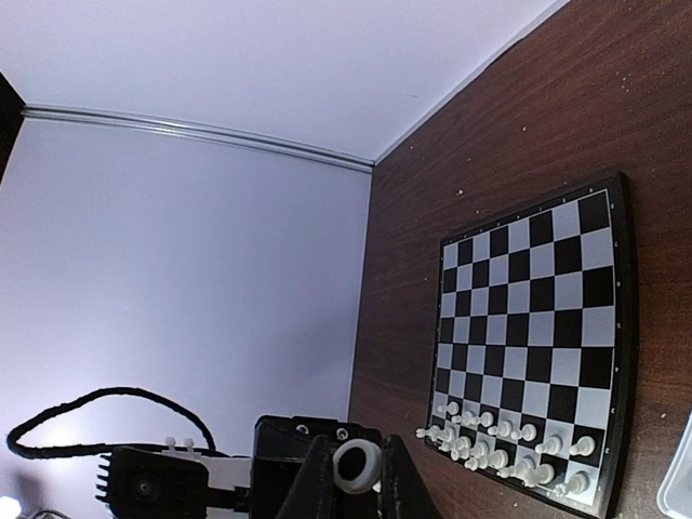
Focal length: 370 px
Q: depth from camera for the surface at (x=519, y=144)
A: 15.1 inches
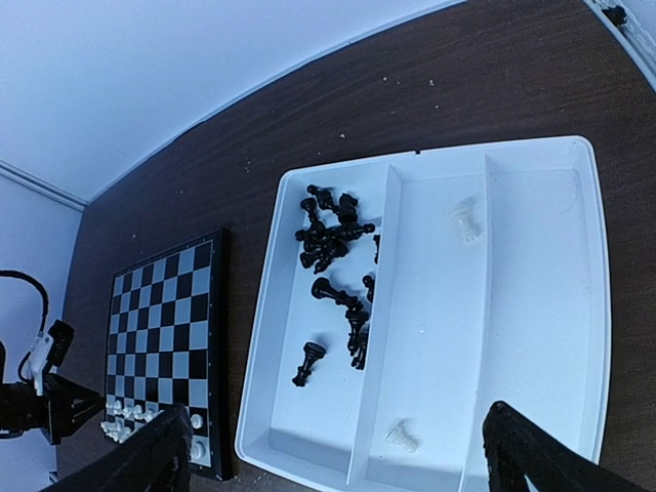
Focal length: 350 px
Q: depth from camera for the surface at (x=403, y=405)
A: 9.5 inches
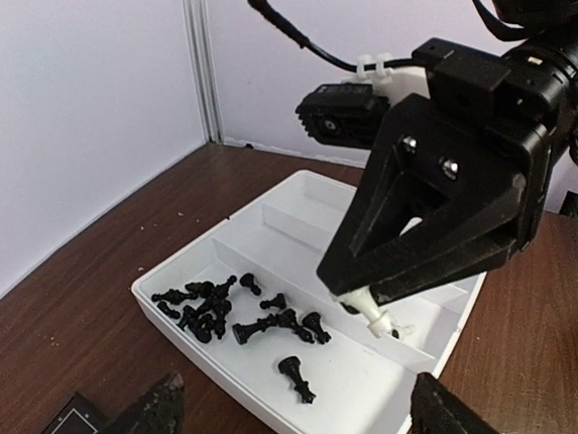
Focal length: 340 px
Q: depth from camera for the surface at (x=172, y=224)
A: 17.7 inches
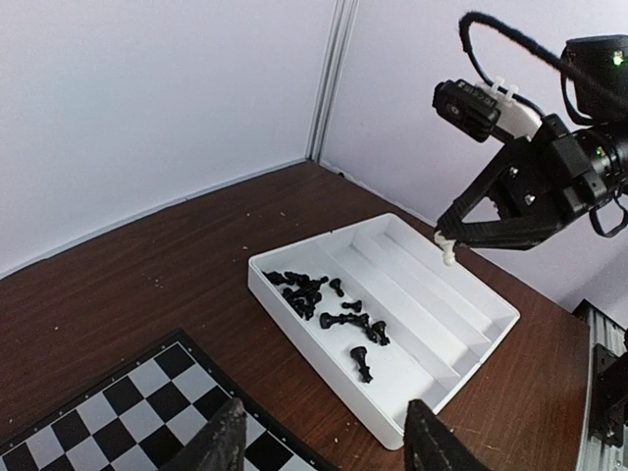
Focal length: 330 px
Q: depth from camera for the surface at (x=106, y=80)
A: 13.5 inches
